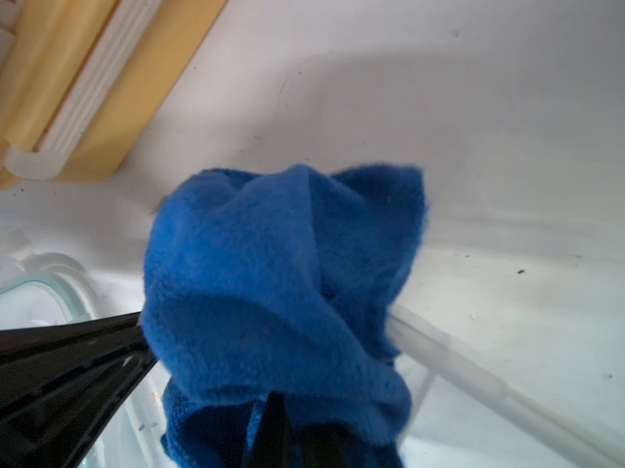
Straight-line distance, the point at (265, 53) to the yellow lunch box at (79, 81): 95 millimeters.
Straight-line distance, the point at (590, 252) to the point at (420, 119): 107 millimeters.
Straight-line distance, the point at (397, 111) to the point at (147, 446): 288 millimeters.
